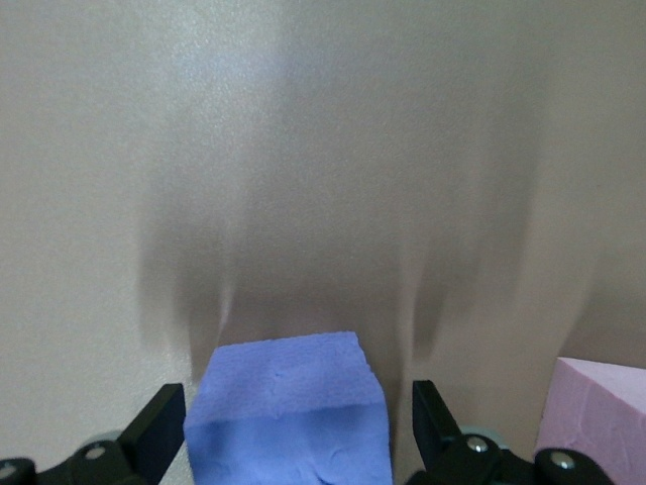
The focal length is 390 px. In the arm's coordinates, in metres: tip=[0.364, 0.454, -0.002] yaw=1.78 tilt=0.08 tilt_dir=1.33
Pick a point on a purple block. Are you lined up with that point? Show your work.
Purple block: pixel (288, 411)
Going straight down, the gripper lands at: (299, 383)
Offset right in the picture ≈ -0.004 m
Offset up in the picture ≈ 0.025 m (measured parallel to the ground, though from here the point appears below the landing spot)
Picture right, in the arm's axes = (cos(yaw), sin(yaw)) = (cos(1.78), sin(1.78)) = (-0.208, 0.978)
Picture up, in the arm's axes = (-sin(yaw), cos(yaw)) = (-0.978, -0.208)
Move = offset right × picture right + offset up × picture up = -0.004 × (-0.208, 0.978) + 0.025 × (-0.978, -0.208) = (-0.024, -0.009) m
Goal = tip + move = (0.364, 0.454) + (-0.024, -0.009) = (0.340, 0.445) m
Length of the move = √((-0.024)² + (-0.009)²) = 0.026 m
Lined up (within 0.02 m)? 0.026 ≥ 0.02, so no
